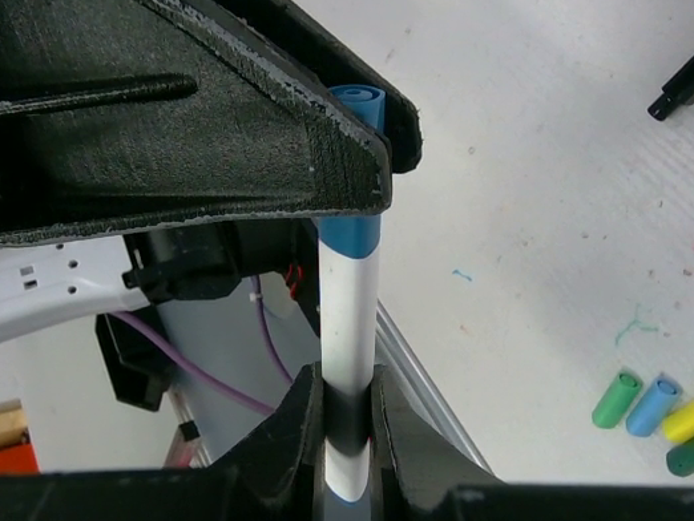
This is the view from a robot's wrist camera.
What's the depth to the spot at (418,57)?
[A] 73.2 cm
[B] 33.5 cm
B
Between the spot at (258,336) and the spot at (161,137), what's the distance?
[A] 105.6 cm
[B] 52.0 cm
B
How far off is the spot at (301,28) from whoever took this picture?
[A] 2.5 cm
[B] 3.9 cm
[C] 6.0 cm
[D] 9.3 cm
D
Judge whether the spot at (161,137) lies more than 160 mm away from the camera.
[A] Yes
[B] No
B
